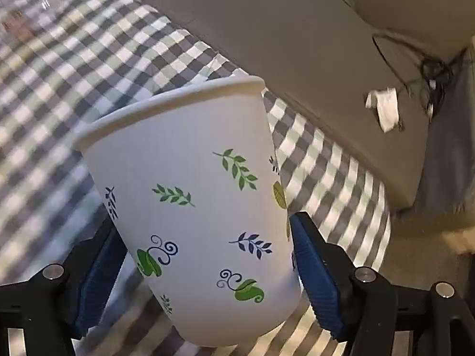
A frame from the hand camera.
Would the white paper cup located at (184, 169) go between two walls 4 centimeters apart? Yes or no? no
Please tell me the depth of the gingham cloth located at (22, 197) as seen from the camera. 14.1 centimeters
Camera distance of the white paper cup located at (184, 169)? 8.1 centimeters
